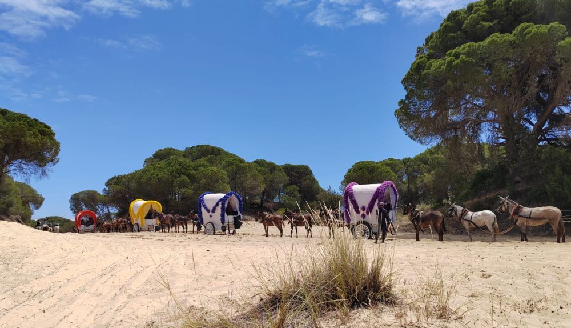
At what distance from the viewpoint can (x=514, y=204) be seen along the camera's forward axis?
1277cm

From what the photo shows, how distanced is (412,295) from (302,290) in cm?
134

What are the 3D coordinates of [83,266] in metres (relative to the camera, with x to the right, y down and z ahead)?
(-4.25, 2.14, 7.59)

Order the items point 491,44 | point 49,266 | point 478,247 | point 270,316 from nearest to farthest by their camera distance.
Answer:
point 270,316 < point 49,266 < point 478,247 < point 491,44

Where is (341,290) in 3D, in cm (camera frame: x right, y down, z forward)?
(58, 132, 377)

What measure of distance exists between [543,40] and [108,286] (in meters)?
19.0

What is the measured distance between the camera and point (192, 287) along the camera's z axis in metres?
5.62

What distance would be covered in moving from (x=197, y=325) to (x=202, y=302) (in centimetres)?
128

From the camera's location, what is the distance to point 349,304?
3.78 metres

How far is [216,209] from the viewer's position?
19438 millimetres

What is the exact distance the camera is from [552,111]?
19.5m

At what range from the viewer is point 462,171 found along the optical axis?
2367 cm

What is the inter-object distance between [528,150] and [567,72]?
3921 millimetres

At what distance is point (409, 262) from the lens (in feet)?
20.0

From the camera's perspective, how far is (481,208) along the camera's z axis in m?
19.6

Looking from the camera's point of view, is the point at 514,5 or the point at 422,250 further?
the point at 514,5

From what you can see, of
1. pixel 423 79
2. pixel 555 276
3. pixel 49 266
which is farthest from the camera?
pixel 423 79

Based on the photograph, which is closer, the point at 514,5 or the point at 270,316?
the point at 270,316

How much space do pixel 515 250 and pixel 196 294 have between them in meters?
7.49

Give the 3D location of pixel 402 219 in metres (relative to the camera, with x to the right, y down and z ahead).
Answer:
(8.28, 3.93, 25.52)

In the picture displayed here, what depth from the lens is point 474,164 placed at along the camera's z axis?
2428 centimetres

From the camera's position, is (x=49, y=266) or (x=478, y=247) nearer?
(x=49, y=266)

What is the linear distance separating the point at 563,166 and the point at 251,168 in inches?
1128
